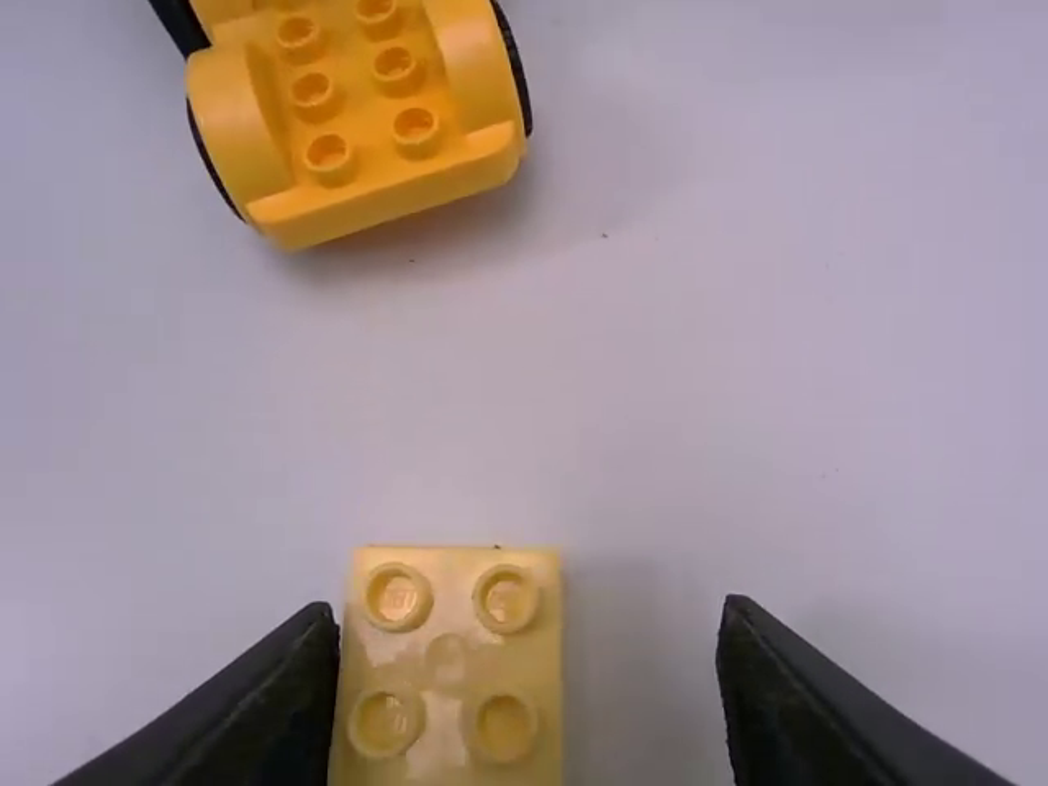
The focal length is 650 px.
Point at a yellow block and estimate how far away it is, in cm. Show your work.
Position in the image: (449, 680)
Opposite edges: (340, 666), (560, 668)
Size in pixels = sqrt((560 - 340)^2 + (668 - 666)^2) = 220 px
Physical size: about 3.1 cm
Depth = focal length * physical size / size in pixels = 650 * 3.1 / 220 = 9.2 cm
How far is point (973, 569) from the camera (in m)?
0.112
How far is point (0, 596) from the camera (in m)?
0.117
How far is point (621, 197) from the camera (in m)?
0.144
